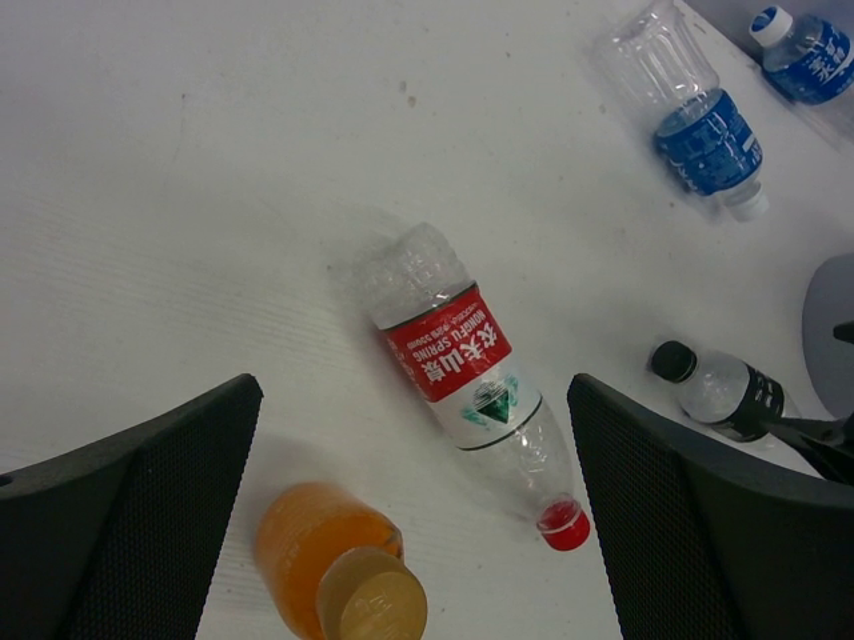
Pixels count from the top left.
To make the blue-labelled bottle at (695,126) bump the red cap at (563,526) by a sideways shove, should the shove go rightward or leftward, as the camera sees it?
leftward
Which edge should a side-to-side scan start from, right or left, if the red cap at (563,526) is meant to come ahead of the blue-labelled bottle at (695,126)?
left
